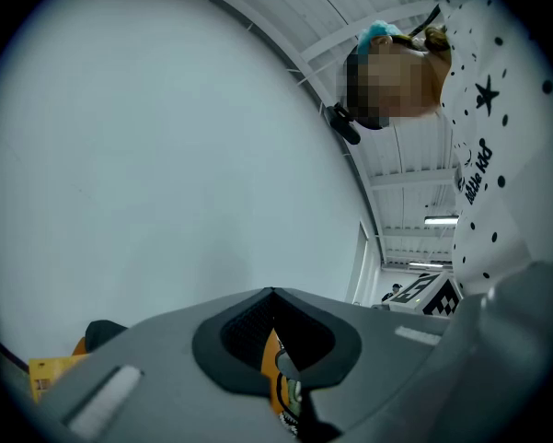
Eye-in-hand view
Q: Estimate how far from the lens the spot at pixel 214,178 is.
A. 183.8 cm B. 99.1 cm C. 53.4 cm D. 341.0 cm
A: C.
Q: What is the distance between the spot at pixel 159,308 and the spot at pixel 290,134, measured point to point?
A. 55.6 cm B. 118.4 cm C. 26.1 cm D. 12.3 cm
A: B.
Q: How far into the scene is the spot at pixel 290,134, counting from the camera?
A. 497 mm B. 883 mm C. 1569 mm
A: B.
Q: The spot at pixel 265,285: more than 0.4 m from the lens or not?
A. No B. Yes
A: B.
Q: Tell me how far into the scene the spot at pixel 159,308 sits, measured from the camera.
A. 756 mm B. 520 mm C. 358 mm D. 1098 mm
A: C.
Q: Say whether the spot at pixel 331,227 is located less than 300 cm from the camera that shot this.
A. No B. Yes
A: B.
